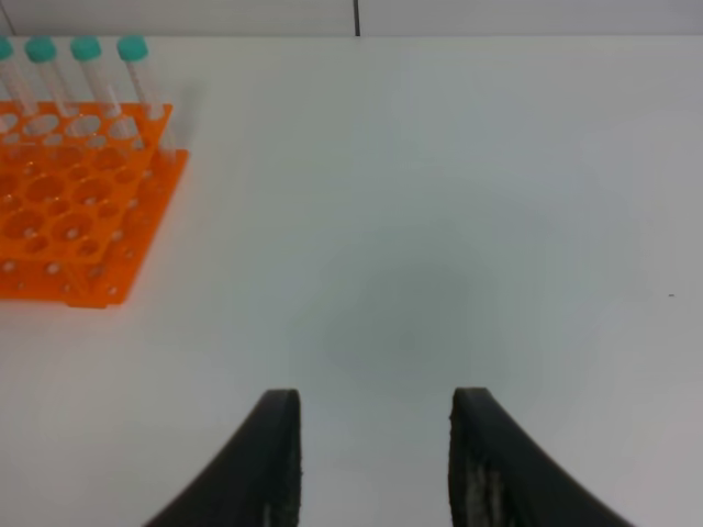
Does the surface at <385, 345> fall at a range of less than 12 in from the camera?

No

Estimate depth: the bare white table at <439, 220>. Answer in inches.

19.3 in

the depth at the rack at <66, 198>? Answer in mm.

456 mm

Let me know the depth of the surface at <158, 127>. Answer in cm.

49.9 cm

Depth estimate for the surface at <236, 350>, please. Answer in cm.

42.5 cm

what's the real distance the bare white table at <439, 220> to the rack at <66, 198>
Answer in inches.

10.3 in

